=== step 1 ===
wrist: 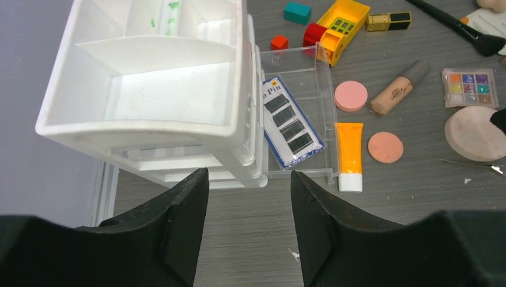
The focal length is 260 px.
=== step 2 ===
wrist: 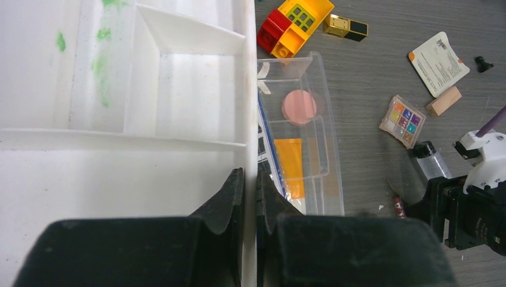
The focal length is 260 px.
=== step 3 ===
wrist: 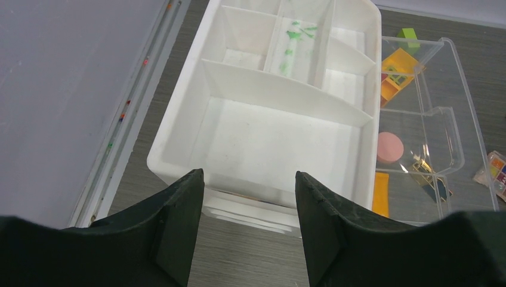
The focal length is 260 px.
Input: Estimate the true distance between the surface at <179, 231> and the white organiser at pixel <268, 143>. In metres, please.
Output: 0.153 m
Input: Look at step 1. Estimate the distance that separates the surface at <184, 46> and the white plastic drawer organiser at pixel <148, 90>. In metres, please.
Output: 0.065 m
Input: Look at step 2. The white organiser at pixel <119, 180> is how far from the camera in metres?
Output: 0.156 m
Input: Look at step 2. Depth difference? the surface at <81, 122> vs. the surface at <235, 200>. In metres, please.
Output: 0.062 m
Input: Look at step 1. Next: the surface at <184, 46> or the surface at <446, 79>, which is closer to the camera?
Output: the surface at <184, 46>
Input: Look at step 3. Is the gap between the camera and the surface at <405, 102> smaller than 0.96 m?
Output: yes
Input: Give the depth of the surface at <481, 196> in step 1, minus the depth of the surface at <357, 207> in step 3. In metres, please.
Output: 0.281 m
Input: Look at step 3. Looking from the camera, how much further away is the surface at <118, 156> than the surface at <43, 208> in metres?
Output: 0.077 m
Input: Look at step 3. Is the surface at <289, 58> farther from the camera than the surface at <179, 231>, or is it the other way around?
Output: the surface at <289, 58>
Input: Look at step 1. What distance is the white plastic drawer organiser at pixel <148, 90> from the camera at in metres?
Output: 0.282 m
